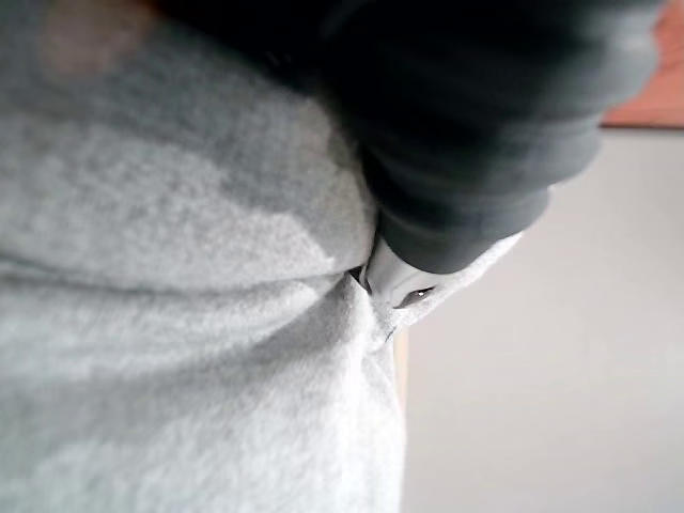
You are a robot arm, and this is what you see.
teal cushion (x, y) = no teal cushion in view
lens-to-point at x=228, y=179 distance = 6.0 cm
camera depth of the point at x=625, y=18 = 3.6 cm
